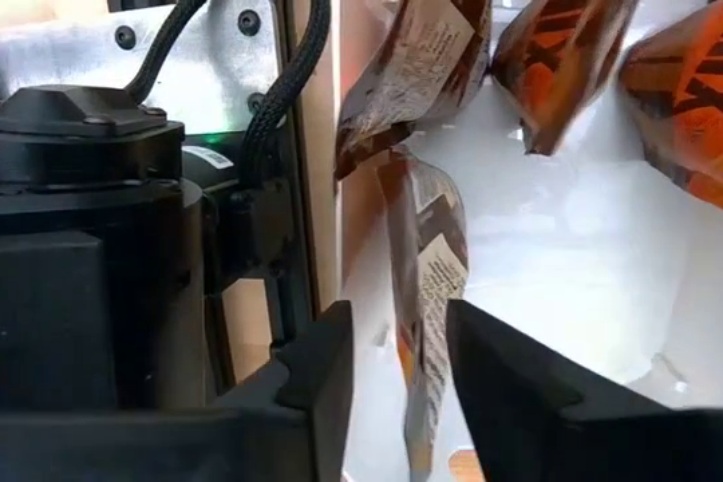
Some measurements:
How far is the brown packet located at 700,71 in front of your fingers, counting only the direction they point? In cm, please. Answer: Approx. 3.3 centimetres
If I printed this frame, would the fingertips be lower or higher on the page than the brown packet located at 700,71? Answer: Lower
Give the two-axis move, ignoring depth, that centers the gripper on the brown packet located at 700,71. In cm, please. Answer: 8.7 centimetres right / 6.0 centimetres up
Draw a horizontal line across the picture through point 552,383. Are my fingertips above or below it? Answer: Above
